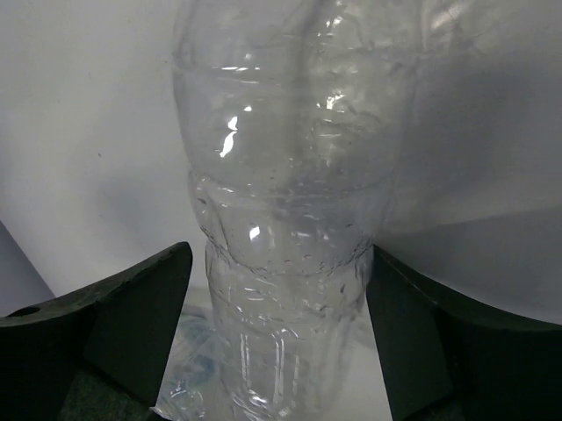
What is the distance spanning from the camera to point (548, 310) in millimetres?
111

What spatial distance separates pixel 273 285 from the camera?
0.496ft

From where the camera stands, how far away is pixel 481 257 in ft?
0.379

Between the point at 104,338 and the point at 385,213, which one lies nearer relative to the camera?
the point at 104,338

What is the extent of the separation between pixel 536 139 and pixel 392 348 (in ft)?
0.235

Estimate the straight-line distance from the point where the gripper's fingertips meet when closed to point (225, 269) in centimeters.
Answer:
2.8

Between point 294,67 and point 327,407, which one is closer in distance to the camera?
point 294,67

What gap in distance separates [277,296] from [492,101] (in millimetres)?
110

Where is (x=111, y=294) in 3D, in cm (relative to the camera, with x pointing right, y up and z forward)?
(-4.6, -2.3, 8.9)

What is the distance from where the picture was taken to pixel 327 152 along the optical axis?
12.2cm

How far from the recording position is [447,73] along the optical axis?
9.5cm

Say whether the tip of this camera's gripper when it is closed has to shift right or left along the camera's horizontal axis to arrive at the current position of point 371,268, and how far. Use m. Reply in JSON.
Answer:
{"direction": "right", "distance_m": 0.038}

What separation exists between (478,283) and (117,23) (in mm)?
198

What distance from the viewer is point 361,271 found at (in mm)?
144

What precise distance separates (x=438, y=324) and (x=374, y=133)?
6.3 centimetres

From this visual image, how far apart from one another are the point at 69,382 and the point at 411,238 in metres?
0.111

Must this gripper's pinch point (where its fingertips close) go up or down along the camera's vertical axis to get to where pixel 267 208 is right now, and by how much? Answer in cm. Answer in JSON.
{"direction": "up", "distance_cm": 1.9}

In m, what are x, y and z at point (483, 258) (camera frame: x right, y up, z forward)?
(0.066, -0.017, 0.115)

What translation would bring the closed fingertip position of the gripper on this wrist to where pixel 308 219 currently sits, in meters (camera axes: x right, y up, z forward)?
(0.014, 0.015, -0.015)

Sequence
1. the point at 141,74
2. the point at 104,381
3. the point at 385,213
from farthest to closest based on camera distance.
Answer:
the point at 141,74, the point at 385,213, the point at 104,381

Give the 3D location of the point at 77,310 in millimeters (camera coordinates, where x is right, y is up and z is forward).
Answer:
(-48, -23, 77)

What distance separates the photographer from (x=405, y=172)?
4.56 inches

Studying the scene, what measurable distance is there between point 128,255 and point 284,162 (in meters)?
0.237

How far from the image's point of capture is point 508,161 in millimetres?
97

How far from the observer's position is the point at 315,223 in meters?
0.134

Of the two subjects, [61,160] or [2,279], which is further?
[2,279]

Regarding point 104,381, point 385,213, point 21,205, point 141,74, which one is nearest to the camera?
point 104,381
